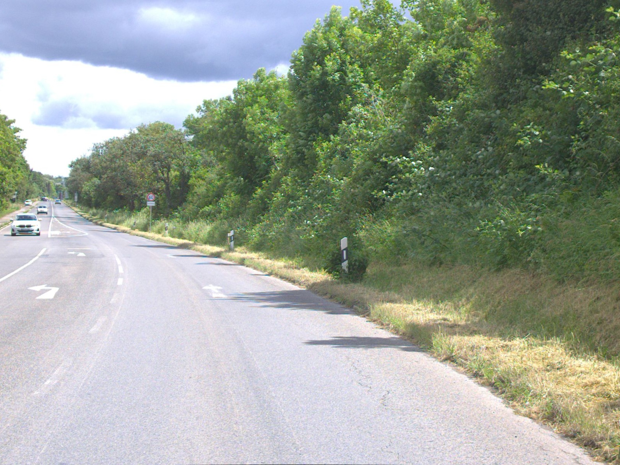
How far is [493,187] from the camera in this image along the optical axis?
24.0m

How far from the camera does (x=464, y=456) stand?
27.5ft

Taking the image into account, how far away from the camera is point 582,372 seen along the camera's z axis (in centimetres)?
1074

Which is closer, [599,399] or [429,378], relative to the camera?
[599,399]

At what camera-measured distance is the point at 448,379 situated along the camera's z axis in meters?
12.0

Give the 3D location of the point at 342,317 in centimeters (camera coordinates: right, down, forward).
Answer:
(47, 122, 1906)

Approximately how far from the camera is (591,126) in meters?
20.6

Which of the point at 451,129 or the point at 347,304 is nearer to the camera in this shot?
the point at 347,304

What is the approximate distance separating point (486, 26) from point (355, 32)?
2539 centimetres

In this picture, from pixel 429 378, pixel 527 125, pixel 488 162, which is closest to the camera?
pixel 429 378

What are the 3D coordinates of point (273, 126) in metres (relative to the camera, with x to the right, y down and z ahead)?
(-1.76, -5.11, 64.23)

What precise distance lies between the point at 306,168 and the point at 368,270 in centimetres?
2782

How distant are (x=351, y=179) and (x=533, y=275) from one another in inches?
987

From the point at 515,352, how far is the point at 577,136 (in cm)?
812

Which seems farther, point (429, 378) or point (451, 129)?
point (451, 129)

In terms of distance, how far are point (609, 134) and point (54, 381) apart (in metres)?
9.60

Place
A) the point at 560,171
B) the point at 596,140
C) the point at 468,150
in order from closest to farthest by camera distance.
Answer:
1. the point at 560,171
2. the point at 596,140
3. the point at 468,150

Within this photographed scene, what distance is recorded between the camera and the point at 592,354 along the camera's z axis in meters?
12.4

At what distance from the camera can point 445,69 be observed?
33.6 metres

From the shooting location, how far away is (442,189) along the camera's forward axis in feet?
95.2

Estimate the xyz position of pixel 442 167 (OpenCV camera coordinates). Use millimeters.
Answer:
(3028, -1470, 30439)

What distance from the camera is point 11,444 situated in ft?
28.2

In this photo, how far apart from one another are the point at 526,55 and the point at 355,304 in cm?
641
